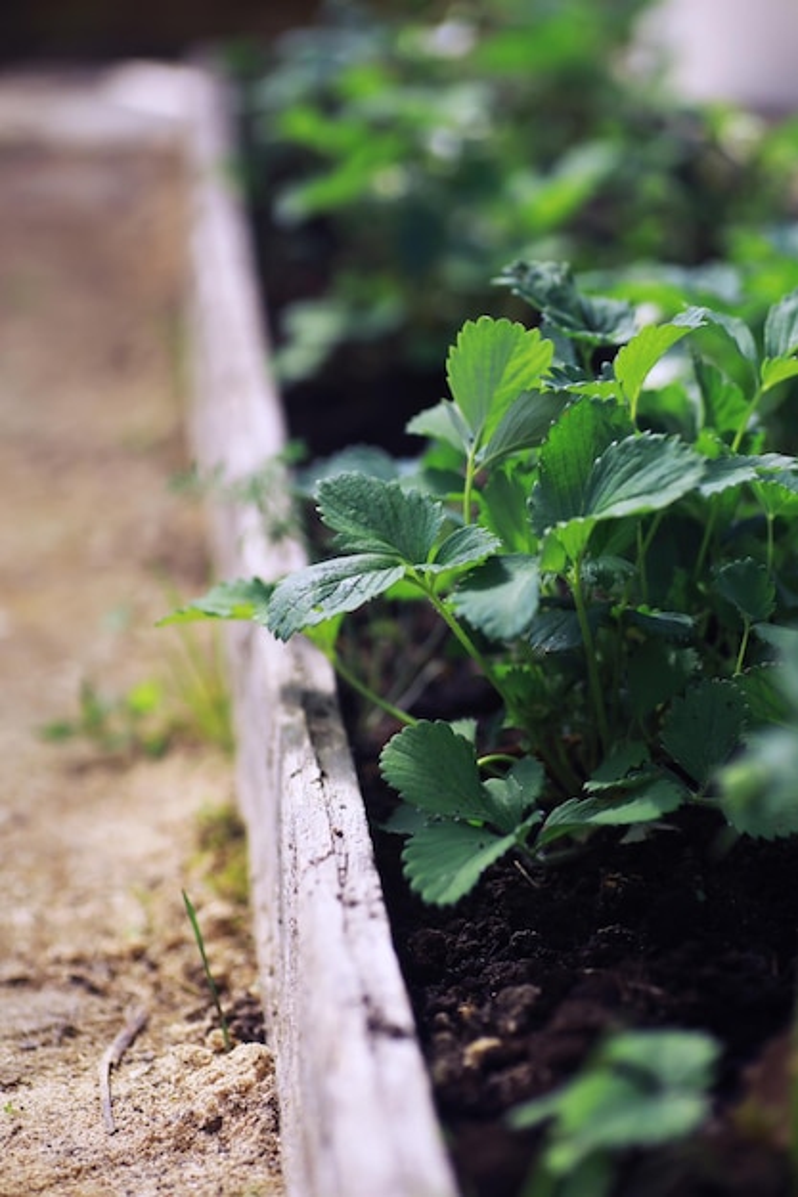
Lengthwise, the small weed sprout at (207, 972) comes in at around 7.1 cm.
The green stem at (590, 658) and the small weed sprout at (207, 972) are 21.0 cm apart.
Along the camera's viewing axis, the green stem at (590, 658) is 83.7 cm out.
